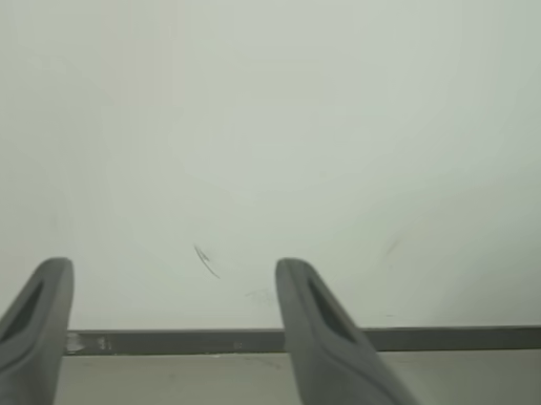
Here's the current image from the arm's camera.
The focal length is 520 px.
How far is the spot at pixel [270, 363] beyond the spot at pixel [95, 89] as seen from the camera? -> about 0.189m
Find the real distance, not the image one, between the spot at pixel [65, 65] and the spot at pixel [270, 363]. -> about 0.526m
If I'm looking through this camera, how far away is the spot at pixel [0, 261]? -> about 0.677m
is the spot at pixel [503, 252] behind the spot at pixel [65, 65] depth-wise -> yes
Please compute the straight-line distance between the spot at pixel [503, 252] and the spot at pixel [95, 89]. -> about 0.621m
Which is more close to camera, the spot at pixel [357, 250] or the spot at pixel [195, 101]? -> the spot at pixel [195, 101]
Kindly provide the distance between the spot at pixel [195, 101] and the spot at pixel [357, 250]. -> about 0.318m
